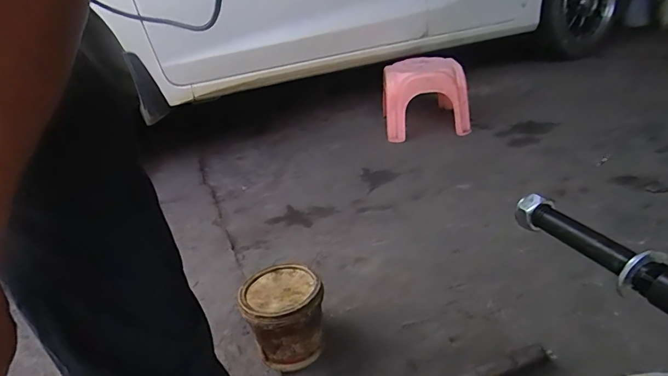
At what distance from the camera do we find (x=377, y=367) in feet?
2.019

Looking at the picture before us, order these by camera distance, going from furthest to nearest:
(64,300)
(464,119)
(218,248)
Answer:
1. (464,119)
2. (218,248)
3. (64,300)

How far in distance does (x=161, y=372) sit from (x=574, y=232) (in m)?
0.356

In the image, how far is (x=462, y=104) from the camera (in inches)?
55.59

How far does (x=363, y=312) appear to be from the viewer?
72.5cm

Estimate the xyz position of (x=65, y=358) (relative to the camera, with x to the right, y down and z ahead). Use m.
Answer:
(-0.233, 0.147, 0.369)

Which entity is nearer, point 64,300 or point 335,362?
point 64,300

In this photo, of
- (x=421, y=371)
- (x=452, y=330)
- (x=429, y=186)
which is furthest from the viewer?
(x=429, y=186)

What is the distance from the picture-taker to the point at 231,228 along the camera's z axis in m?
1.074

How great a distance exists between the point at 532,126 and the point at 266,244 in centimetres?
107.8

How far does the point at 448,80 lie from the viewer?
4.489 feet

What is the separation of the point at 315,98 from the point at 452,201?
0.911 meters

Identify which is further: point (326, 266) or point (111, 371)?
point (326, 266)

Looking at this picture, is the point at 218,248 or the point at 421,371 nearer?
the point at 421,371

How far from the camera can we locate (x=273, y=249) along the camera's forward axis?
946 mm

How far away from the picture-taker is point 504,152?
1.391 meters

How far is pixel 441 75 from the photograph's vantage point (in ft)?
4.493

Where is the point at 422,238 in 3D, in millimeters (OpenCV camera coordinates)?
(183, 103, 873)

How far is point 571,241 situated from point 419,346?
1.513ft

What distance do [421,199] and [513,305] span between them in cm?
40.5

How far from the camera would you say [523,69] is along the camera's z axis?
2.140 meters

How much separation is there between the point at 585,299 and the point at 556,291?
0.141 feet

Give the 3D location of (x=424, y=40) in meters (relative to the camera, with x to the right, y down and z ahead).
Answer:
(0.364, -0.596, 1.717)
